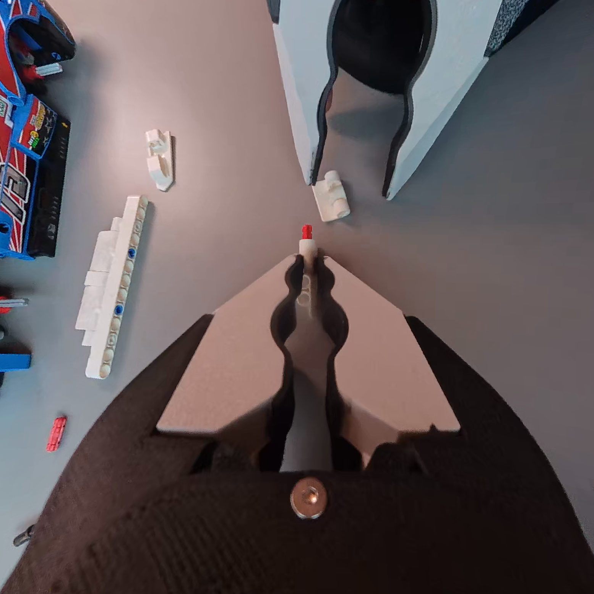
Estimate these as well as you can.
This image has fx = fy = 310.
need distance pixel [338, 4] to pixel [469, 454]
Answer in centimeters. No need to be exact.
14 cm
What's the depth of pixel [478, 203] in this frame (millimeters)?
146 mm
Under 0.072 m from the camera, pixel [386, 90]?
no
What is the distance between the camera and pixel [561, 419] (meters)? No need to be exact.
0.12 m
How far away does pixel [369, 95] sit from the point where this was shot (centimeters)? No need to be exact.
17 cm
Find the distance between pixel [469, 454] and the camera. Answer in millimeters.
60 mm
